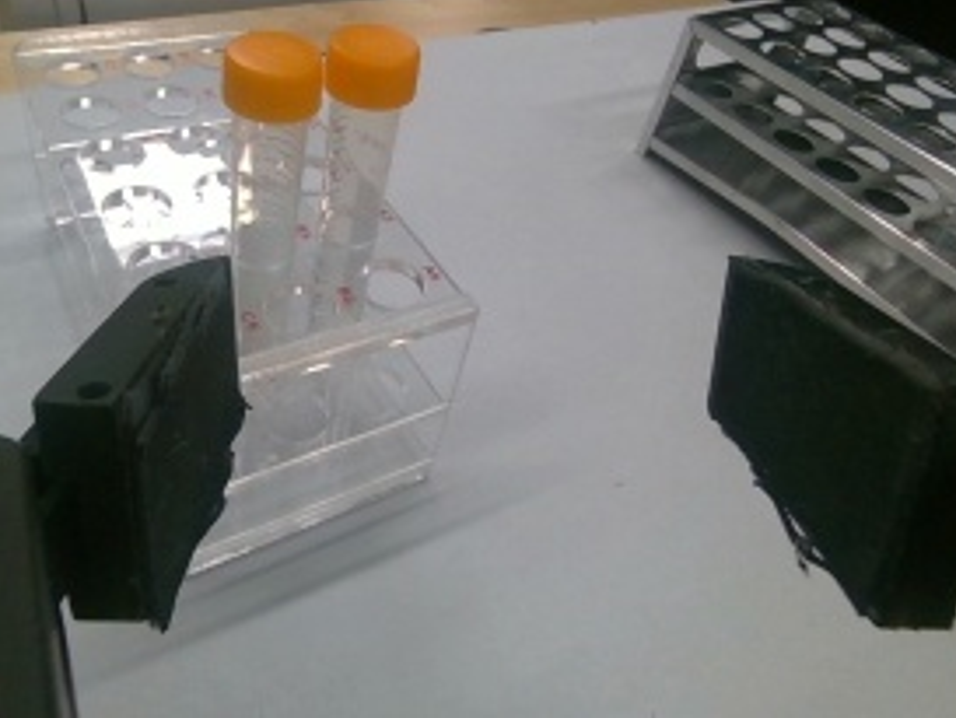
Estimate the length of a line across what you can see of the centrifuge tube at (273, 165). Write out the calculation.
Real span ≈ 6.6 cm
Edge pixels: (273, 33), (273, 341)
Span in pixels = 341 − 33 = 308 px
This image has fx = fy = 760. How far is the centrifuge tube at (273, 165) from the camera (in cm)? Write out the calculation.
Depth = focal length × real span / span in pixels = 760 × 6.6 / 308 = 16.3 cm
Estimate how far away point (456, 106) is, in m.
0.40
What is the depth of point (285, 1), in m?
2.02
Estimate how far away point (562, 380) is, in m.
0.27
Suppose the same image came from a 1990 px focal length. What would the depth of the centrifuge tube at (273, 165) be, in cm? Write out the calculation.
Depth = focal length × real span / span in pixels = 1990 × 6.6 / 308 = 42.6 cm
